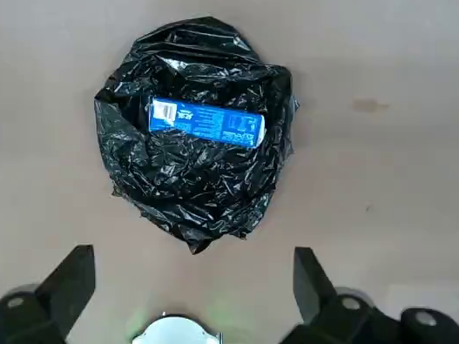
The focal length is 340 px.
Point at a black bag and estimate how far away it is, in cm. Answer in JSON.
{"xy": [201, 189], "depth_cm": 62.8}
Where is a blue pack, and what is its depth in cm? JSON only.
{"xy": [240, 128], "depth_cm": 53.9}
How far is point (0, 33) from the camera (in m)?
0.55
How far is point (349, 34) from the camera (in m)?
0.56
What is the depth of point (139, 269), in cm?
68.9
